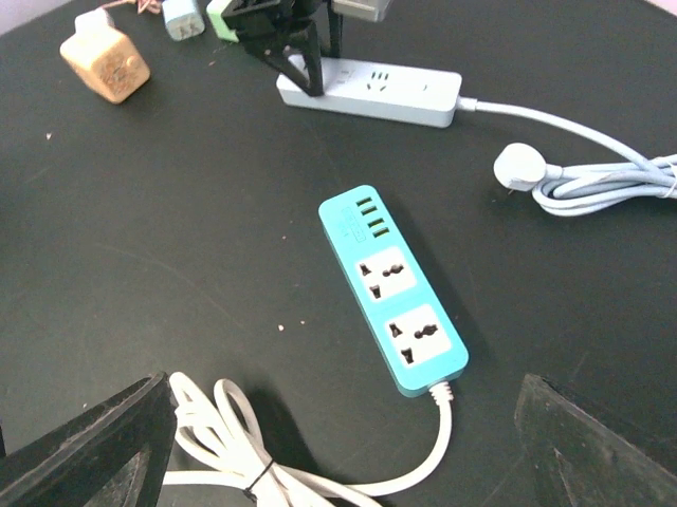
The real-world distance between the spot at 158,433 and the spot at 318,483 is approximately 206 mm.
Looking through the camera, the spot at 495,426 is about 270 mm away.
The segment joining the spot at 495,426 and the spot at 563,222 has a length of 167 mm.
